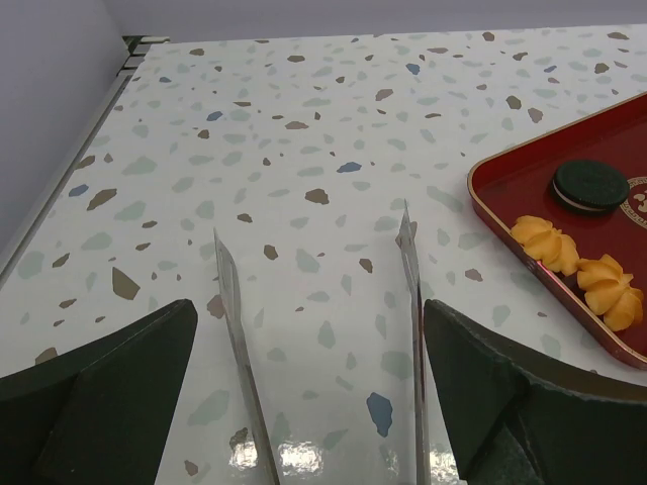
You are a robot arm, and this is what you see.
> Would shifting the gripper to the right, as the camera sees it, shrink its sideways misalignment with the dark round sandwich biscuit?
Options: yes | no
yes
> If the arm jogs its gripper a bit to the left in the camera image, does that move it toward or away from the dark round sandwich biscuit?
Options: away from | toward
away from
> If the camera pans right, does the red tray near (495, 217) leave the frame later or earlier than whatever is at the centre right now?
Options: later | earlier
later
